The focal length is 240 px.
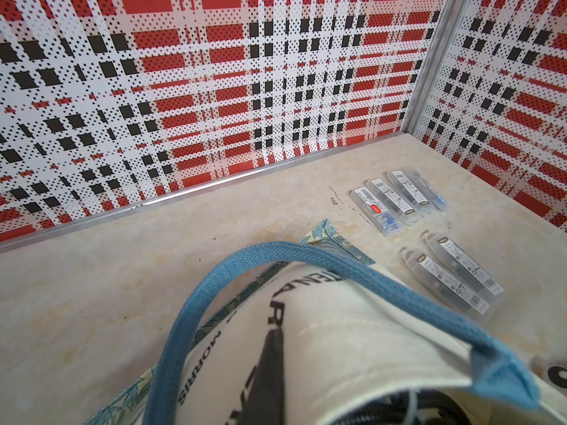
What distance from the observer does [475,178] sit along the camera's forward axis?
1.977 feet

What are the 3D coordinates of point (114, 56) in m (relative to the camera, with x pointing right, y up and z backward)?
(-0.277, 0.240, -0.387)

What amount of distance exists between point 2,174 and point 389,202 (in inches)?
29.02

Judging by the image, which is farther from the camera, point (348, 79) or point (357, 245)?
point (348, 79)

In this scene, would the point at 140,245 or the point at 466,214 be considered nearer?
the point at 140,245

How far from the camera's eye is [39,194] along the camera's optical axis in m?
0.462

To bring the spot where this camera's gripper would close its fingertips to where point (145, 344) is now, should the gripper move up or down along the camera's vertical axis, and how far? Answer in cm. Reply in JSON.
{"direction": "down", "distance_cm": 12.5}

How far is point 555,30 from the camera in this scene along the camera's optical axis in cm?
46.8

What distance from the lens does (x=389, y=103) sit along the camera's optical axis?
2.397 ft

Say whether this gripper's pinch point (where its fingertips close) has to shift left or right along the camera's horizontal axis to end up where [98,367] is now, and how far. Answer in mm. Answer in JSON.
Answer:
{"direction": "left", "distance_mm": 245}

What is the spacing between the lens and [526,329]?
1.184 ft

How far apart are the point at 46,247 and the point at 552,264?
3.073ft

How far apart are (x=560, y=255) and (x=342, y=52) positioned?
0.584 metres

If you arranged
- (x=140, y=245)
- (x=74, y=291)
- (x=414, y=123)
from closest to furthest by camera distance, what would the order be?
(x=74, y=291) < (x=140, y=245) < (x=414, y=123)

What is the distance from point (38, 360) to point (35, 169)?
1.016ft

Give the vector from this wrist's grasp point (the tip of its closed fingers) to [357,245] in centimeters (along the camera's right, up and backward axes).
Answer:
(14.2, -0.9, -36.2)

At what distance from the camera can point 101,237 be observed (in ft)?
1.519

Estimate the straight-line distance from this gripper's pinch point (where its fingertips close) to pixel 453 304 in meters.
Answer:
0.403

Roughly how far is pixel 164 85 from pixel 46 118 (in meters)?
0.196

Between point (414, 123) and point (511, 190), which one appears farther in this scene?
point (414, 123)

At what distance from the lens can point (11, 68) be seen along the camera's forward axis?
342 millimetres

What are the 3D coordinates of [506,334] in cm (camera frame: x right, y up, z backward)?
(33.0, -16.8, -35.7)

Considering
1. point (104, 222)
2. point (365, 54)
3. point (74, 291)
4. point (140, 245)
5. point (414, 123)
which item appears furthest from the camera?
point (414, 123)

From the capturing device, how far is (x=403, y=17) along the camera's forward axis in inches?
22.43

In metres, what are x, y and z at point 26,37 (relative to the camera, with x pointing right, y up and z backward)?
(-0.360, 0.230, -0.330)

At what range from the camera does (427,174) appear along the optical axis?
2.006 ft

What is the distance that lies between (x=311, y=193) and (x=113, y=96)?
420 millimetres
